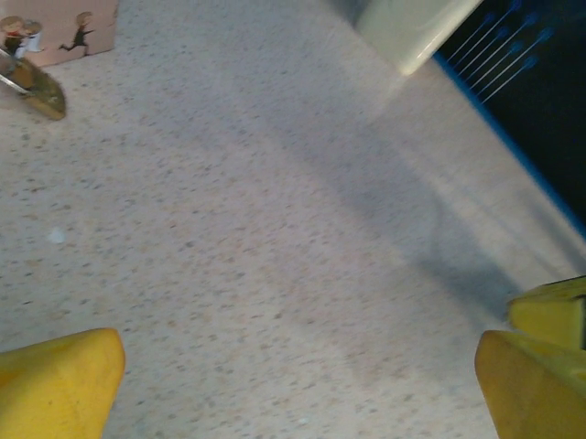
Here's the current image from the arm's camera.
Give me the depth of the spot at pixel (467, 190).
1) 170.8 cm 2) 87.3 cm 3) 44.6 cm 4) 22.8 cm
3
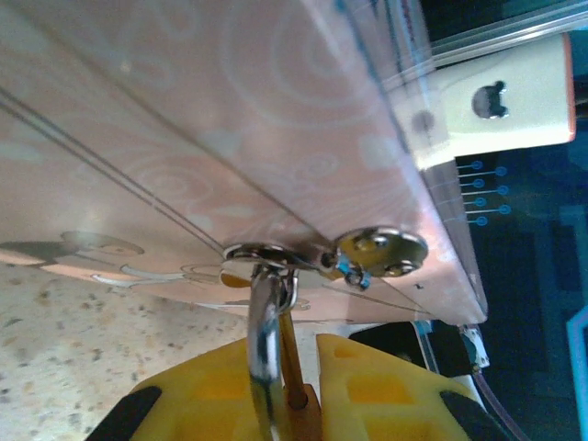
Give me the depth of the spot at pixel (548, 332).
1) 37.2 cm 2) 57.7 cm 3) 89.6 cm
2
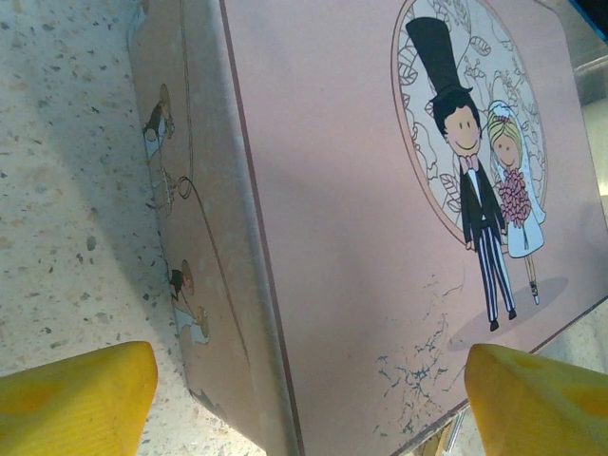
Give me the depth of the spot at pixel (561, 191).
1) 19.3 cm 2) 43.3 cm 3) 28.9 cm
1
